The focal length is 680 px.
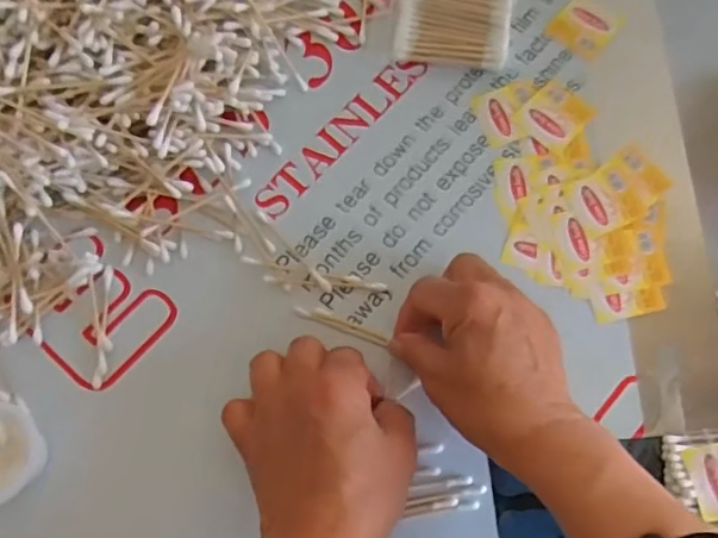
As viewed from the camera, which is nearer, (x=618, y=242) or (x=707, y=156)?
(x=618, y=242)

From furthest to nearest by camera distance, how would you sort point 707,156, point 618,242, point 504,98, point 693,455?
point 707,156
point 504,98
point 618,242
point 693,455

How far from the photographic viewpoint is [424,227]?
424 millimetres

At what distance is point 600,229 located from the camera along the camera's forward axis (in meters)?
0.409

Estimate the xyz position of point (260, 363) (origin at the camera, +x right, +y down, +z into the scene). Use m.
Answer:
(-0.052, 0.051, 0.366)

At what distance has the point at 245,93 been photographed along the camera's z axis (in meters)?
0.428

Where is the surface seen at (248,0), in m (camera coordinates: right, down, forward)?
(-0.067, -0.167, 0.443)

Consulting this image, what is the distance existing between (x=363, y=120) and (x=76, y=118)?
17.0 cm

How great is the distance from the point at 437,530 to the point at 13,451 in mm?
234

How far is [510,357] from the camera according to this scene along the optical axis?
1.037ft

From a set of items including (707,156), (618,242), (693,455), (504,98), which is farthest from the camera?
(707,156)

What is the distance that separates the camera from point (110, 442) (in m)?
0.426

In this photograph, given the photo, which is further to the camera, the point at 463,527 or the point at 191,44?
the point at 191,44

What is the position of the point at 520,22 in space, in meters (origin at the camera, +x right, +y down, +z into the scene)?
(0.112, -0.169, 0.469)

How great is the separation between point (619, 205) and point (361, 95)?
0.599 ft

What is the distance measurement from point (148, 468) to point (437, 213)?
0.244 meters

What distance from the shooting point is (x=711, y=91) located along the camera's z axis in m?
0.977

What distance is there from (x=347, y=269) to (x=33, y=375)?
191 mm

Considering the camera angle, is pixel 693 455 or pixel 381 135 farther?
pixel 381 135

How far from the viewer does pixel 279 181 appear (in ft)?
1.455

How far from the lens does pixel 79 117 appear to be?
412mm

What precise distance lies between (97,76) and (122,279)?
119 millimetres

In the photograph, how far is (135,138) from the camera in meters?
0.430
